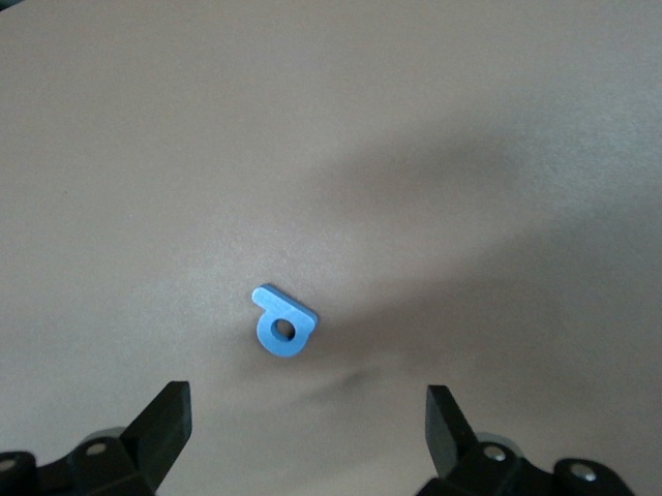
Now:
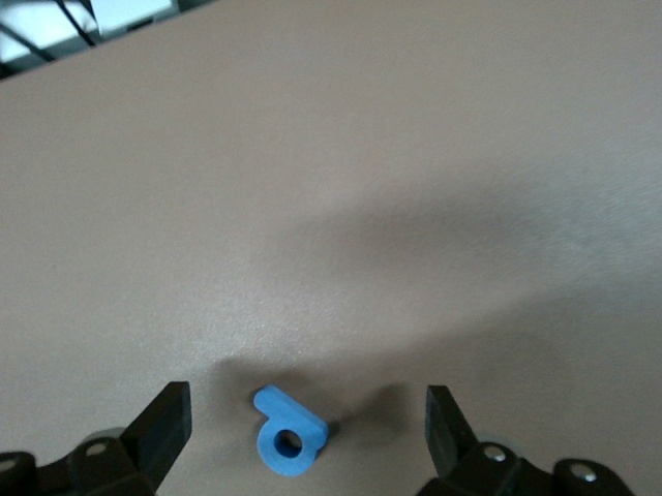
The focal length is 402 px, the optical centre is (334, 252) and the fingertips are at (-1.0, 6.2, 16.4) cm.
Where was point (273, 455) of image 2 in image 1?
[271, 340]
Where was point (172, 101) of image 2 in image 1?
[159, 33]
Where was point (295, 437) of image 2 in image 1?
[289, 324]
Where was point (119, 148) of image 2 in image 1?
[112, 80]
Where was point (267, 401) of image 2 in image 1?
[263, 297]
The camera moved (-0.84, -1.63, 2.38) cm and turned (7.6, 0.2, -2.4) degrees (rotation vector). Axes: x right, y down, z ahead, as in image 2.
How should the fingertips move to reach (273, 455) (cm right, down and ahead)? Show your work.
In image 1: (271, 340)
Lens distortion: small
Corrected for the turn = (271, 340) rotated by (-7.6, -0.2, 2.4) degrees = (262, 395)
Shift in y = 395 - 455 = -60 px
Pixels from centre = 395 - 252 = 143 px
Depth = (focal length × move down - pixels from centre × move ahead) / shift = (402 × (-1.63) - 143 × 2.38) / (-60) = (-655.26 - 340.34) / (-60) = -995.6 / (-60) = 16.6 cm
Right of the camera = (x - centre x) × depth / focal length = (273 - 334) × 16.6 / 402 = -2.5 cm
Down from the camera = (y - centre y) × depth / focal length = (455 - 252) × 16.6 / 402 = 8.4 cm
From the fingertips = (right, down, depth) - fingertips = (-2.5, 8.4, 16.6) - (-1.0, 6.2, 16.4) = (-1.5, 2.2, 0.2) cm
Would closing now pinch that exact spot? no
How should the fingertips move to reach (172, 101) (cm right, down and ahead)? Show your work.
In image 1: (159, 33)
Lens distortion: small, but there's too little parallax to triangulate reliably
Estimated depth ≈ 18.7 cm
Right of the camera = (x - centre x) × depth / focal length = (172 - 334) × 18.7 / 402 = -7.5 cm
Down from the camera = (y - centre y) × depth / focal length = (101 - 252) × 18.7 / 402 = -7.0 cm
From the fingertips = (right, down, depth) - fingertips = (-7.5, -7.0, 18.7) - (-1.0, 6.2, 16.4) = (-6.5, -13.2, 2.3) cm
Would closing now pinch that exact spot? no
